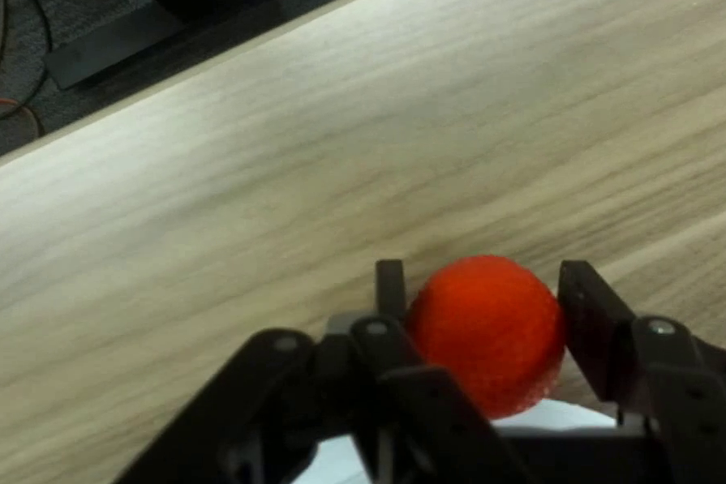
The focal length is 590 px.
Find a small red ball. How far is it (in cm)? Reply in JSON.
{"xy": [487, 334], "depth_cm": 15.3}
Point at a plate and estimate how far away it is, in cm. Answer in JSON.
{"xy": [332, 476], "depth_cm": 20.0}
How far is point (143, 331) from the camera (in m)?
0.204
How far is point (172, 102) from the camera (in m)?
0.192
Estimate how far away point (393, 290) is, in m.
0.145
